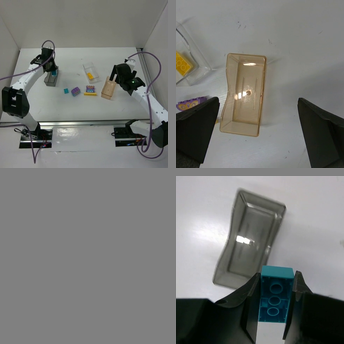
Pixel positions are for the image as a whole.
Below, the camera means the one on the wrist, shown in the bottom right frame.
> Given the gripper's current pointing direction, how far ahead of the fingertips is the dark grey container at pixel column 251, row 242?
12.8 cm
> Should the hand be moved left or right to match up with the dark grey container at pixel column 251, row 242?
left
